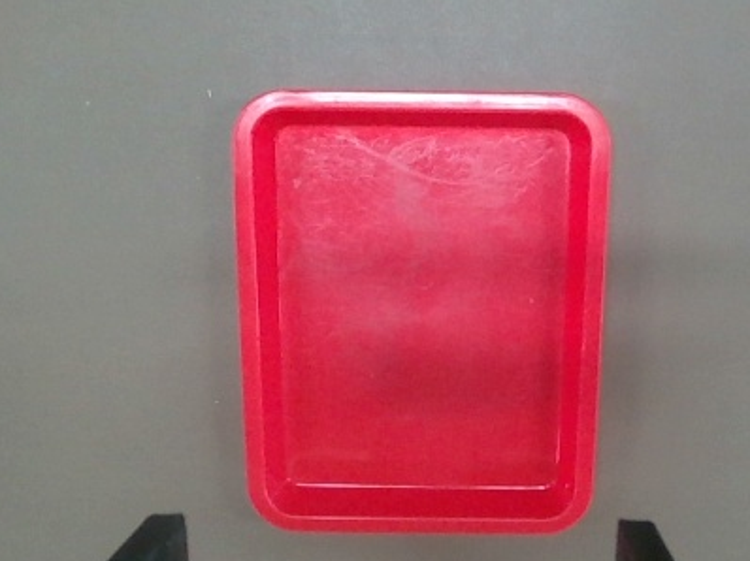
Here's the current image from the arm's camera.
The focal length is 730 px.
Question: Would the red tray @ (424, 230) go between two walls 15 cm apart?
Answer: No

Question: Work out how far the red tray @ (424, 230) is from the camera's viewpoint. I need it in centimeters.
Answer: 54.7

